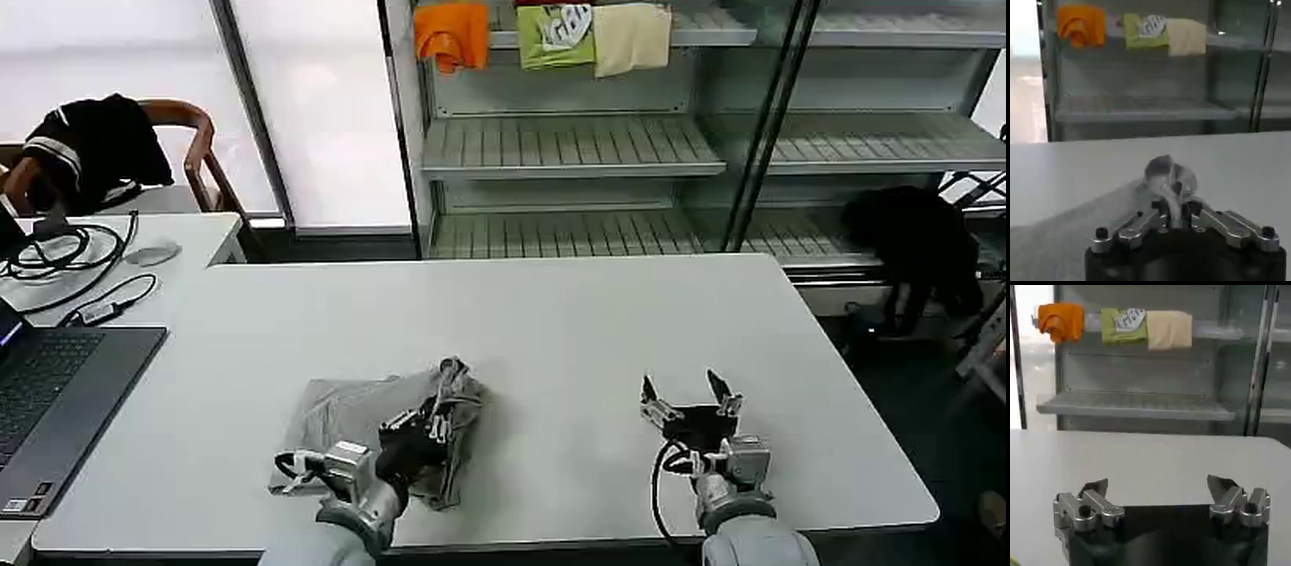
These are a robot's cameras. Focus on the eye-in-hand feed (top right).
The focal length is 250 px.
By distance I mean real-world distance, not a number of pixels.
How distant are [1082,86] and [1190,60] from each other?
672mm

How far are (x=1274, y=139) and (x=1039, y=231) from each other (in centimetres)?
64.2

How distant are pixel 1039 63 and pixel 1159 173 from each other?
149.5 cm

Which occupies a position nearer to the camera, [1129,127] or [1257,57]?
[1257,57]

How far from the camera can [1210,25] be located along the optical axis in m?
1.540

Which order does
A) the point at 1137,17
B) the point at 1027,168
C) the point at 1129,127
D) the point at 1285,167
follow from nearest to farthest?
the point at 1027,168 → the point at 1285,167 → the point at 1137,17 → the point at 1129,127

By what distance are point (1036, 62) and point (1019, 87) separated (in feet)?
0.601

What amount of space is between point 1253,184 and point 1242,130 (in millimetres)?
935

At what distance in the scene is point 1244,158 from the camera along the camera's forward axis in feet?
1.818

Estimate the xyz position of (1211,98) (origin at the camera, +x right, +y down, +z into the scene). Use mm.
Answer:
(391, -267, 1606)

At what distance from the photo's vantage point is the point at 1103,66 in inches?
56.57

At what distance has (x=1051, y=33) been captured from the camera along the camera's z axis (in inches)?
39.87

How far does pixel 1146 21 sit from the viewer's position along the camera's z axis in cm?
108.3

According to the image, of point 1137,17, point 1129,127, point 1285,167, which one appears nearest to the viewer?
point 1285,167

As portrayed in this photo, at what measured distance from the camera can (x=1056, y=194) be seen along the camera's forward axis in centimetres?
37.9

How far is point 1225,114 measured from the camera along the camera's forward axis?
132.1cm

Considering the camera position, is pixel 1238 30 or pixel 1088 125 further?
pixel 1088 125

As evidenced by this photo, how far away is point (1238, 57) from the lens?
4.344ft

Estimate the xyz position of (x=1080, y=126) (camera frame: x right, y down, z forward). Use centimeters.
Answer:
(-40.3, -8.1, 146.6)

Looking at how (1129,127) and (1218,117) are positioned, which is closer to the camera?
(1218,117)

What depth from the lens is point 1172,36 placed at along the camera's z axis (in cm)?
111.3

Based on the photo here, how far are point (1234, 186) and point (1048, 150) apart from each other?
38.0 centimetres

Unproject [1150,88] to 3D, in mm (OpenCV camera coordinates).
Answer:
(-1, -315, 1550)
